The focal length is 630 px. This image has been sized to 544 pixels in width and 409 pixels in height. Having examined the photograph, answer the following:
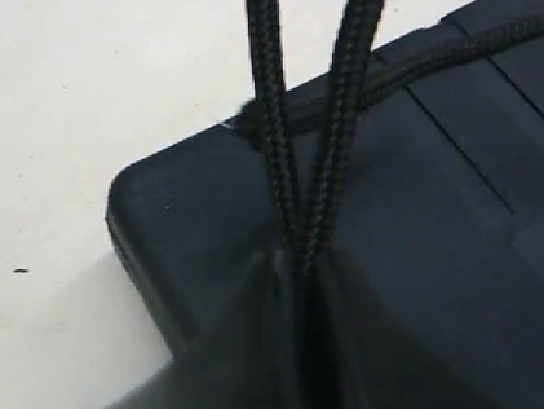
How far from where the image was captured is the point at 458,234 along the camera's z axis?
0.214 m

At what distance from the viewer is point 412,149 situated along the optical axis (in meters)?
0.229

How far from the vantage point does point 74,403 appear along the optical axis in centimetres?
25.7

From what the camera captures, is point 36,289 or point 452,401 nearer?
point 452,401

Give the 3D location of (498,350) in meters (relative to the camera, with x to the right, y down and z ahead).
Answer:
(0.070, 0.045, 0.198)

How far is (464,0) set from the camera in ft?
1.095

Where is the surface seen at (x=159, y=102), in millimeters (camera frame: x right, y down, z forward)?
(-55, -50, 314)

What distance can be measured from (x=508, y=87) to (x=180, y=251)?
0.470 ft

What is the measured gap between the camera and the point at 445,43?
0.824ft

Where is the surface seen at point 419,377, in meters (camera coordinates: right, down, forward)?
(0.018, 0.021, 0.079)

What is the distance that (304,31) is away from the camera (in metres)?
0.328

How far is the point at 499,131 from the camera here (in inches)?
9.27

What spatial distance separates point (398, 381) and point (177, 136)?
0.794ft

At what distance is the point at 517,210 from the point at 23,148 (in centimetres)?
21.9

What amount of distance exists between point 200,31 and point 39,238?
0.132 metres

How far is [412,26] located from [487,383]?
197 mm

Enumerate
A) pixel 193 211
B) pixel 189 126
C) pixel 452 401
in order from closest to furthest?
pixel 452 401
pixel 193 211
pixel 189 126

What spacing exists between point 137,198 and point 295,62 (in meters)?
0.140

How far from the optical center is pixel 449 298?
204mm

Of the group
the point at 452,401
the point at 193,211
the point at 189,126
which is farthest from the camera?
the point at 189,126

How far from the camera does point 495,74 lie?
0.249m

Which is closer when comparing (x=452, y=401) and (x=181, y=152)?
(x=452, y=401)
